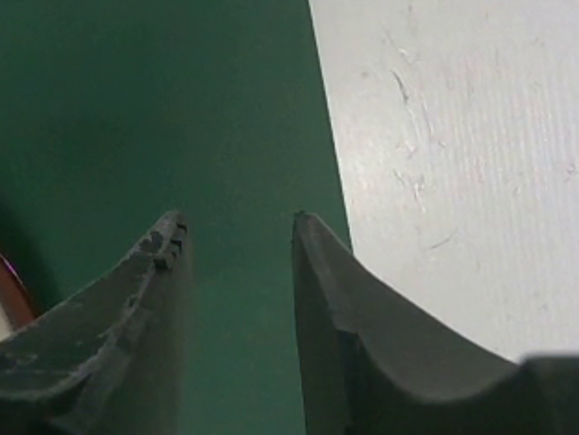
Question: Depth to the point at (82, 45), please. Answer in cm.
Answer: Depth: 27 centimeters.

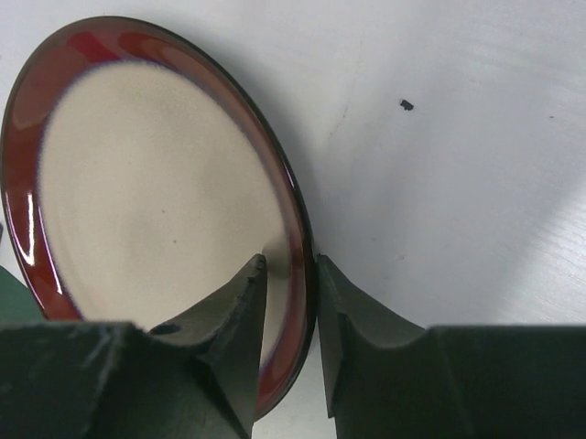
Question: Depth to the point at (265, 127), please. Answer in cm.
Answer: Depth: 13 centimeters.

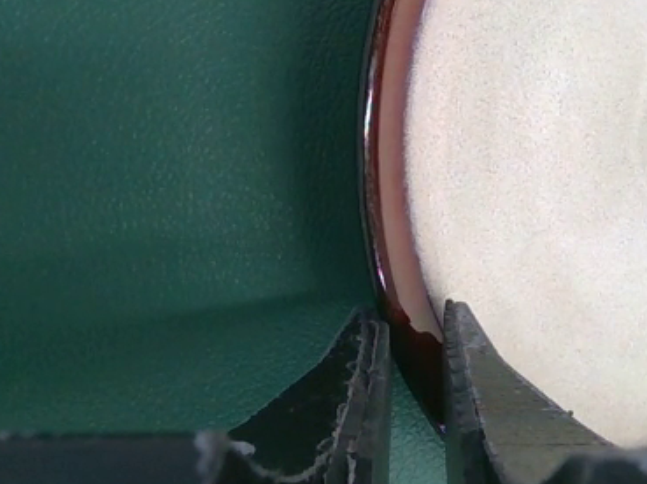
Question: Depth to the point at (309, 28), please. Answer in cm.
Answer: Depth: 17 centimeters.

